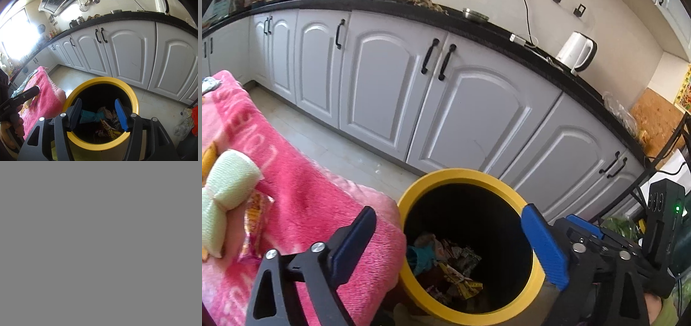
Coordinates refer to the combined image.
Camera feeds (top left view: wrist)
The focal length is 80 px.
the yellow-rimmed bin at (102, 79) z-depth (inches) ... 12.3
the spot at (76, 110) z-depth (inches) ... 3.4
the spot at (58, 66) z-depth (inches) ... 71.8
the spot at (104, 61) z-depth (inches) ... 28.5
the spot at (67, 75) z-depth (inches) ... 56.1
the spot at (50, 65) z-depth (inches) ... 64.4
